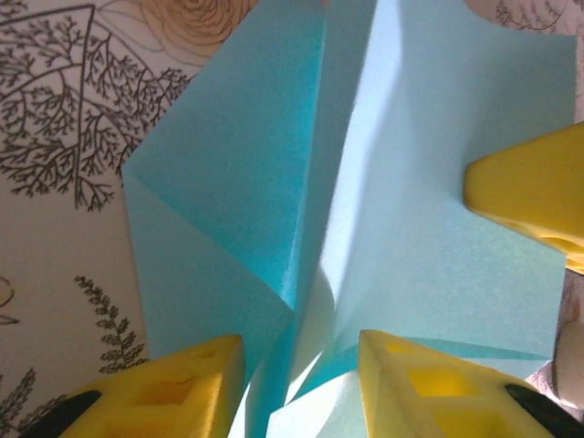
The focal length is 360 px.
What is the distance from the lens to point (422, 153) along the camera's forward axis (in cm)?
10.5

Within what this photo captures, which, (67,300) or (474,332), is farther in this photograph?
(474,332)

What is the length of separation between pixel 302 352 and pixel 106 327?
0.159ft

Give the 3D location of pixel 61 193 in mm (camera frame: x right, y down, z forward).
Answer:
(-53, -6, 80)

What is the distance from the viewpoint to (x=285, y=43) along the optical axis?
109 millimetres

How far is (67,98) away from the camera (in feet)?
0.26

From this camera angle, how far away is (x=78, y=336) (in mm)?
82

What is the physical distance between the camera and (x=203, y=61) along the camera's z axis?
99 mm

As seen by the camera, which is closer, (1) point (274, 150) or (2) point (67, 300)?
(2) point (67, 300)

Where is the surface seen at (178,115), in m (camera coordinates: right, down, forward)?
(-0.031, -0.028, 0.094)

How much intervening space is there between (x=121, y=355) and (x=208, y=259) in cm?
3.1

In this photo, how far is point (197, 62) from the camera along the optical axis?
99mm

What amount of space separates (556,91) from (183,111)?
0.383ft

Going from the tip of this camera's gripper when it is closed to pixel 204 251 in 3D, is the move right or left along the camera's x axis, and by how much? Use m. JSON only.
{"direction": "left", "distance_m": 0.026}

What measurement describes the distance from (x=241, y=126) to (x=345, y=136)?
30mm

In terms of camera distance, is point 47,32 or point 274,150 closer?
point 47,32

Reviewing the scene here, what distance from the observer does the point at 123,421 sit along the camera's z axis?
0.06 meters

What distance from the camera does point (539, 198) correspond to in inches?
3.64

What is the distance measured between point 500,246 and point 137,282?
10.5 cm

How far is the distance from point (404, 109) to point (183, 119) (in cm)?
6.2

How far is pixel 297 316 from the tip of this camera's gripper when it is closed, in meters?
0.009

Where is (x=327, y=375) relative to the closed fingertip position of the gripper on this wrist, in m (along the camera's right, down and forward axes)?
(0.007, 0.008, 0.002)

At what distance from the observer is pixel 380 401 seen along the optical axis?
7.1cm

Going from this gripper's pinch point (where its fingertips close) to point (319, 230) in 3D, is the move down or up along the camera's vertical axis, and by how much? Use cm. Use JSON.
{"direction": "up", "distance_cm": 3.2}

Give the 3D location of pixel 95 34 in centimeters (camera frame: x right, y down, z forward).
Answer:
(-4.7, -4.4, 8.3)
